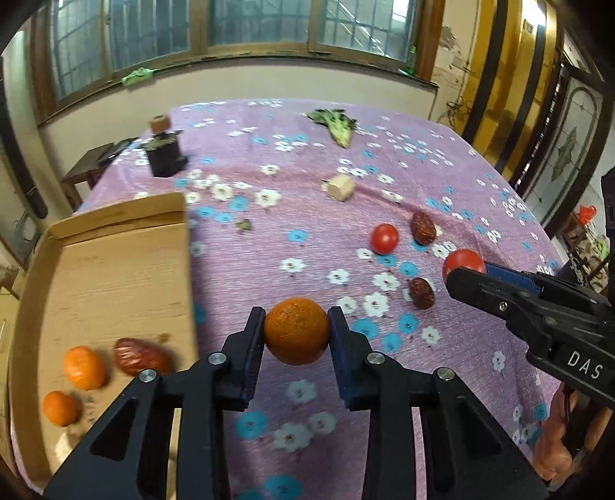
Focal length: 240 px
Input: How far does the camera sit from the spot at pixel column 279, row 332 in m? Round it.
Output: 0.10 m
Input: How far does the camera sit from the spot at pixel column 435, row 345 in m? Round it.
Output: 0.17 m
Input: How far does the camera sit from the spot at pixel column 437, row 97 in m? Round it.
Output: 1.05 m
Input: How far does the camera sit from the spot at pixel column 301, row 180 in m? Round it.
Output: 0.30 m
